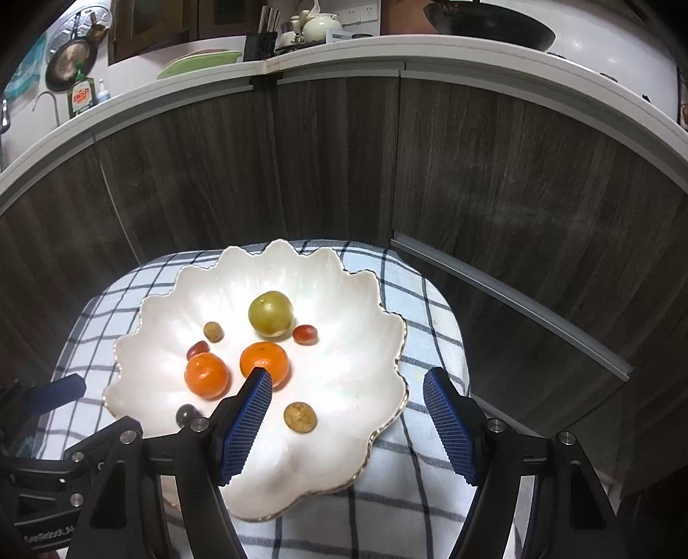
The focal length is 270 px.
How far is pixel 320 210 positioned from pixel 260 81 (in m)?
0.39

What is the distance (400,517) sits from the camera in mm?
142

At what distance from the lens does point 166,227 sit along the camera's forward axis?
532 millimetres

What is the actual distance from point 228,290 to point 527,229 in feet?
1.41

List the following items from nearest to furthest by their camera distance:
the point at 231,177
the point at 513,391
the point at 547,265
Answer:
the point at 547,265, the point at 513,391, the point at 231,177

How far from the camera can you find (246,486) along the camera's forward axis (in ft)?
0.49

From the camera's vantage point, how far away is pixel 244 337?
11.12 inches

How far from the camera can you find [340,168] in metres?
0.55

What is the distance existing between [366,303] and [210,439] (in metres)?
0.20

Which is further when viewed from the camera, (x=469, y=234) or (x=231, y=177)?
(x=231, y=177)

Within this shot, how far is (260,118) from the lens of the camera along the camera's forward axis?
1.916ft

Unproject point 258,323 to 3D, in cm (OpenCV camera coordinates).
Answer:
(-8.6, 4.4, 25.7)

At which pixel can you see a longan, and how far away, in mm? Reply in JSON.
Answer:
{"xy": [300, 417], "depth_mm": 193}

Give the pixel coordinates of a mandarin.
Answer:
[264,361]

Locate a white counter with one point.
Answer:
[326, 53]

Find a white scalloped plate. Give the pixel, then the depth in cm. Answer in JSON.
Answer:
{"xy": [353, 302], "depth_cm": 26.4}

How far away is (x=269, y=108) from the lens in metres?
0.58

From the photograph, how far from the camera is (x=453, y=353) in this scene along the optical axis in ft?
0.87

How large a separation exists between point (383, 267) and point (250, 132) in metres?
0.51

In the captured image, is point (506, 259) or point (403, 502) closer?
point (403, 502)

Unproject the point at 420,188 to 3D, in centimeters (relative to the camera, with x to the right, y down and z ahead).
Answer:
(13.5, -16.2, 44.5)
